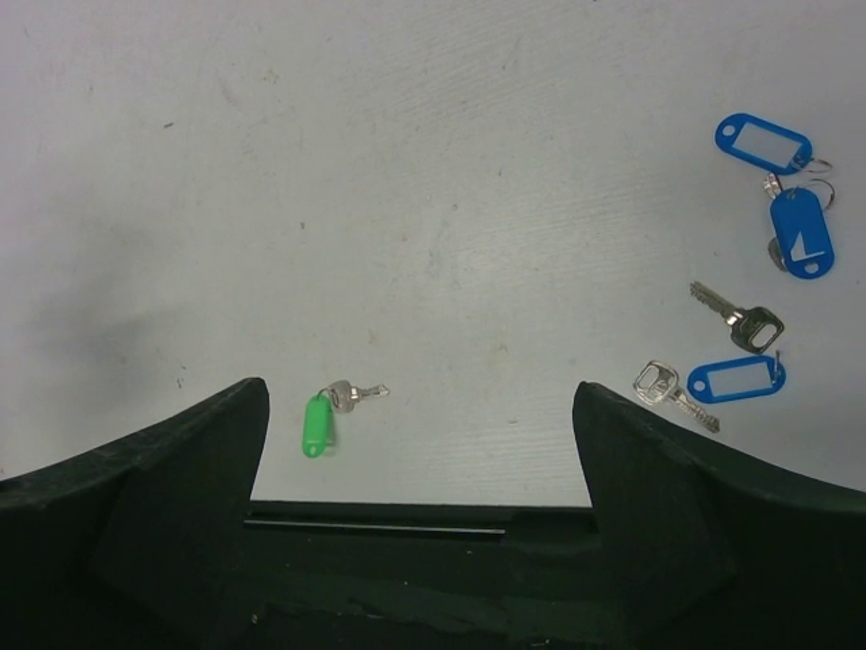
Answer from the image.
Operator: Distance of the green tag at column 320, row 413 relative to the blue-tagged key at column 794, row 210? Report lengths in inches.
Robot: 13.2in
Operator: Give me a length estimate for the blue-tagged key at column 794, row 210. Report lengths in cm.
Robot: 4.8cm
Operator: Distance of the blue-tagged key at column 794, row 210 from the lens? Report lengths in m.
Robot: 0.277m
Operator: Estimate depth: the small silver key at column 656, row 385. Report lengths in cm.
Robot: 31.4cm
